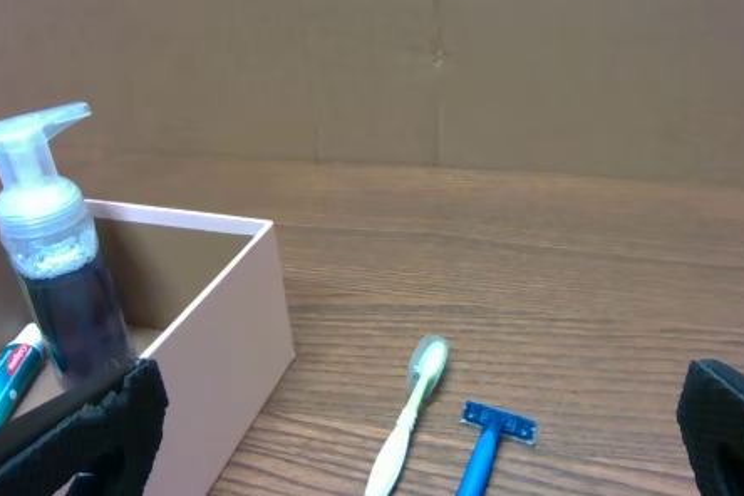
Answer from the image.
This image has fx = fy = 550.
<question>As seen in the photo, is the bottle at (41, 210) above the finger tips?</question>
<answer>Yes.</answer>
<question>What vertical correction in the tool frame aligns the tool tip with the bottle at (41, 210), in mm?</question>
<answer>62 millimetres down.</answer>
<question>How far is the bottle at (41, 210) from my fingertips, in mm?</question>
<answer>290 millimetres.</answer>
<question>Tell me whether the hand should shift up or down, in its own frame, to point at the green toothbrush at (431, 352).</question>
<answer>Down.</answer>
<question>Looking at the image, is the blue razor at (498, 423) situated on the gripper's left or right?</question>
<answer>Right.</answer>
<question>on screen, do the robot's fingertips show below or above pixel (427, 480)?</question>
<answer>Above.</answer>
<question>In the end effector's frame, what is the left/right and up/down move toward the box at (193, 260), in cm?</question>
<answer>14.3 centimetres left; 11.3 centimetres down.</answer>
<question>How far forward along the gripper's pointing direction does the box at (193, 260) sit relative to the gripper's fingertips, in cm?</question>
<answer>22.5 centimetres.</answer>
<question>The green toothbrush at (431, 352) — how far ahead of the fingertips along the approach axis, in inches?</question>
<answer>7.6 inches.</answer>
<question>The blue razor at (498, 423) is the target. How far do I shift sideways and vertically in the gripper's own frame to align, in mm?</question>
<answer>45 millimetres right; 168 millimetres down.</answer>
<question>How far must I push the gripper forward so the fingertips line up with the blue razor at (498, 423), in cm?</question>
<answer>14.7 centimetres.</answer>
